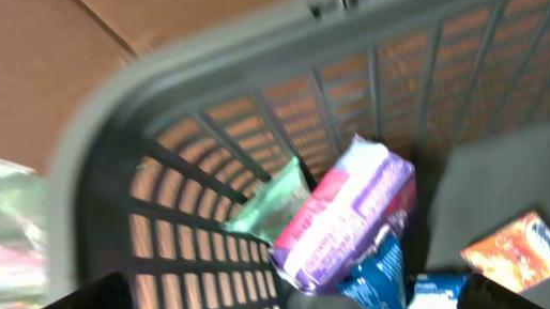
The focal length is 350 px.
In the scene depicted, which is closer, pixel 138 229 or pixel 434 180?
pixel 138 229

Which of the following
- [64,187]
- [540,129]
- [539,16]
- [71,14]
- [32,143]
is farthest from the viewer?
[32,143]

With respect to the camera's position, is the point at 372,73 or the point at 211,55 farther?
the point at 372,73

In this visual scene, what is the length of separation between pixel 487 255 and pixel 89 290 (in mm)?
340

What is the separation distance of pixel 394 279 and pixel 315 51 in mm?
196

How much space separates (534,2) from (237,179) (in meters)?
0.231

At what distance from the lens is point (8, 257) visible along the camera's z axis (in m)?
0.463

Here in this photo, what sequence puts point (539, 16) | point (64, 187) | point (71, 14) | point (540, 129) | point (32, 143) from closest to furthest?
point (64, 187)
point (539, 16)
point (71, 14)
point (540, 129)
point (32, 143)

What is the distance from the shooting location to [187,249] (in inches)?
9.58

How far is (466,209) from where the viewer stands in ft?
1.131

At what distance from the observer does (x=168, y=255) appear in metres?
0.223

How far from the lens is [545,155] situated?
33.6cm

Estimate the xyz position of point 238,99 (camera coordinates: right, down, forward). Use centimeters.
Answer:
(-2.2, -3.2, 21.0)

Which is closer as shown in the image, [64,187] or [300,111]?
[64,187]

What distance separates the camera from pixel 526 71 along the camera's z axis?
24.7 cm

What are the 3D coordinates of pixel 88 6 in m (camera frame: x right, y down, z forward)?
(-0.159, -0.126, 0.308)

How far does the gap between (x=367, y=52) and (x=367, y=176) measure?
0.097 m

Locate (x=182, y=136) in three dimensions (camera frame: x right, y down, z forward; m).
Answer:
(-0.058, -0.011, 0.223)

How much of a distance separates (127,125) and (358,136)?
0.173 meters

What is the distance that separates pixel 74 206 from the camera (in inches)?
6.73

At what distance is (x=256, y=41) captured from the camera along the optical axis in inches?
7.03

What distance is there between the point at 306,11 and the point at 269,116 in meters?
0.076

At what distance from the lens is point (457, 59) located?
218 millimetres
